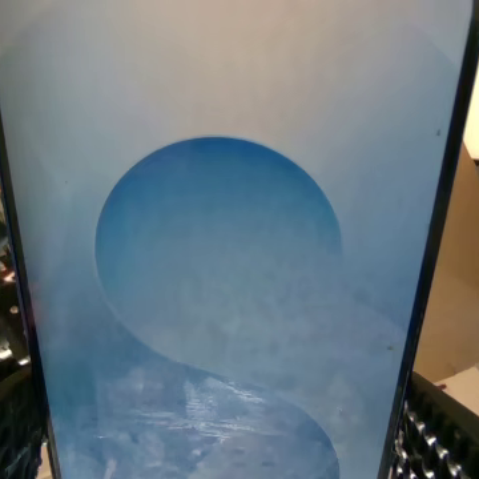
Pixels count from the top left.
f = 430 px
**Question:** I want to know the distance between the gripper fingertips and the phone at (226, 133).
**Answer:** ~5.7 cm

